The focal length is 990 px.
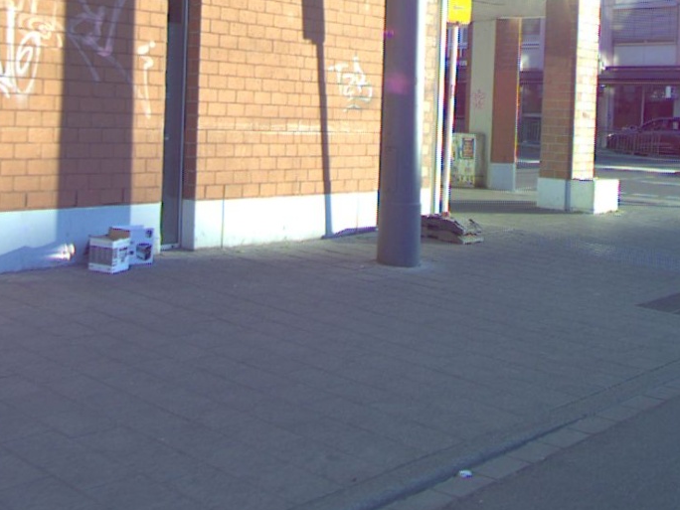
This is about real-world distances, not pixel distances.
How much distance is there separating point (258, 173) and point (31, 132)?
8.87 ft

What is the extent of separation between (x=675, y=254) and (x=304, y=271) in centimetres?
467

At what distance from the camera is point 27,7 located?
737 cm

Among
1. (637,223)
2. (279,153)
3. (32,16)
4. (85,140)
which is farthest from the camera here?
(637,223)

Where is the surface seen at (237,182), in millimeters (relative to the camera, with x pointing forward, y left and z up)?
(9461, 989, 666)

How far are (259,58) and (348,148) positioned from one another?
1.70 m

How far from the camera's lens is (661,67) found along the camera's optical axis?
151 ft

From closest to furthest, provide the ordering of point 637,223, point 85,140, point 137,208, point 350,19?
point 85,140 < point 137,208 < point 350,19 < point 637,223

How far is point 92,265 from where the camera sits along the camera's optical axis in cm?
791

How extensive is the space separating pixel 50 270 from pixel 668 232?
813 centimetres

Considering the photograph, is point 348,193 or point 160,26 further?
point 348,193

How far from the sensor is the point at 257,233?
32.2 ft

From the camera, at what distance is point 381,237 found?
31.4 ft

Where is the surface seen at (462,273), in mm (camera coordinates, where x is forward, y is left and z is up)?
(9000, -1052, -144)

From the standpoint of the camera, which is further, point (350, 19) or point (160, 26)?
point (350, 19)

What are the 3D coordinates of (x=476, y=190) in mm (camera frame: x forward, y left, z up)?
(17739, -2341, 1113)

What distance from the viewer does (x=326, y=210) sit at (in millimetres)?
10611

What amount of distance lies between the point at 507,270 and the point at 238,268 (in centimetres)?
251

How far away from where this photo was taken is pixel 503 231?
38.8 feet

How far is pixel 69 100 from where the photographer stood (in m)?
7.82

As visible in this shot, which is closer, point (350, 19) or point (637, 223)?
point (350, 19)

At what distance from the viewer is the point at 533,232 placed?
11.9 metres

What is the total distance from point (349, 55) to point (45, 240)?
4232 millimetres
